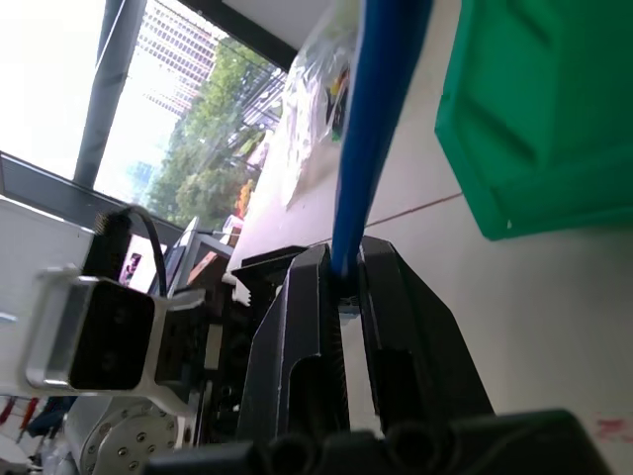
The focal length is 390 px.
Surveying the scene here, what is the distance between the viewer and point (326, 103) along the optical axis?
0.45 m

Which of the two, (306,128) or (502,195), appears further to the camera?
(306,128)

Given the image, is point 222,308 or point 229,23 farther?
point 229,23

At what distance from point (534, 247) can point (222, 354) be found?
163mm

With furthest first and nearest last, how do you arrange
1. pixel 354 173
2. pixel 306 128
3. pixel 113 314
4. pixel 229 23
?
pixel 229 23 > pixel 306 128 > pixel 113 314 > pixel 354 173

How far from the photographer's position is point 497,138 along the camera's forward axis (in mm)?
190

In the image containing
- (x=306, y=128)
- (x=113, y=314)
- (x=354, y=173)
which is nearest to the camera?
(x=354, y=173)

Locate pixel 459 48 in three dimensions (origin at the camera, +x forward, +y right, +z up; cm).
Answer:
(19.1, 7.3, 9.2)

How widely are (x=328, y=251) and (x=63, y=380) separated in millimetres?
112

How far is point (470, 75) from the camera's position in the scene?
187 mm

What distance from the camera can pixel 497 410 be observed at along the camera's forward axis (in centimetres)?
17.2

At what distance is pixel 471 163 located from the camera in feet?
0.62

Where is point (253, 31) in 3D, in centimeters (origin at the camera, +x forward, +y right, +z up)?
(79.3, -11.8, 42.0)

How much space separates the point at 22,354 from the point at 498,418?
0.505 feet

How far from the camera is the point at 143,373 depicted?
170 millimetres

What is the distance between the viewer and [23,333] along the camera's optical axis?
0.453 feet

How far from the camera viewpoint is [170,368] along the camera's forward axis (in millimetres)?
184

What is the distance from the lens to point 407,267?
0.08 m

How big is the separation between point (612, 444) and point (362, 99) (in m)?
0.15

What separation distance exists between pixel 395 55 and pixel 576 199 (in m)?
0.15

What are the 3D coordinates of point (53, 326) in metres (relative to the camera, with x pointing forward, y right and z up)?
(0.139, -0.093, -0.032)

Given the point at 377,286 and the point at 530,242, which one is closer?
the point at 377,286

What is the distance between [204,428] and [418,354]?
0.16 m
